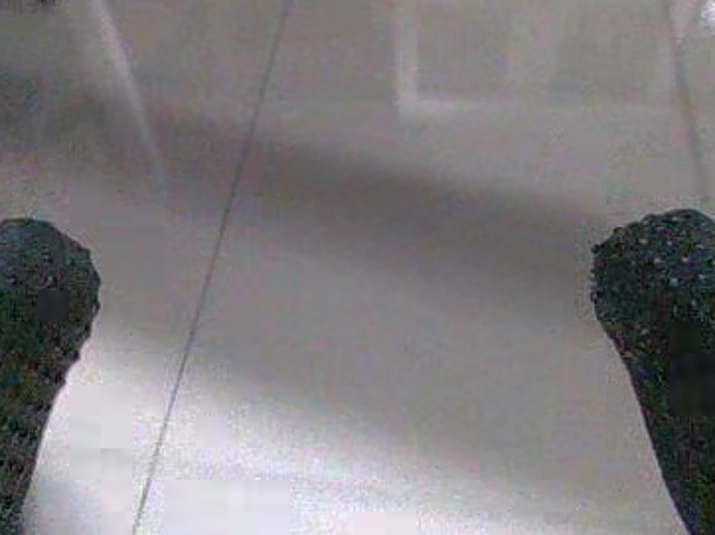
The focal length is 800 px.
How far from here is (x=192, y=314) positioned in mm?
861

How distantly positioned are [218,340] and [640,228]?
2.526 feet

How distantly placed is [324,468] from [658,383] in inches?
27.35

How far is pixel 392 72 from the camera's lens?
1031mm

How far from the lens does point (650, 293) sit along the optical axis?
3.59 inches

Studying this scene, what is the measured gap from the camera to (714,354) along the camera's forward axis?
0.08m

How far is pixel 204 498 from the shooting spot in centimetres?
75.8

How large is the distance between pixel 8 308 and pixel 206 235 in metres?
0.85

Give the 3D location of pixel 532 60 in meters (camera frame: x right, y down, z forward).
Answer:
(0.221, -0.266, 1.023)

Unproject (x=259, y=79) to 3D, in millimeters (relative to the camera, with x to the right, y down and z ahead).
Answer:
(-132, -251, 1047)

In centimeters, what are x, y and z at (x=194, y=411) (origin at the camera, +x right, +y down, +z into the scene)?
(-16.4, 14.2, 80.3)

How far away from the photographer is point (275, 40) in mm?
1089

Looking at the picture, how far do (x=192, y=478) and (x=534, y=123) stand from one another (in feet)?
1.82

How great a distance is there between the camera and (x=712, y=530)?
0.09m

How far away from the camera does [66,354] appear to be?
92 millimetres

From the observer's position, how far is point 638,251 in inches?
3.75
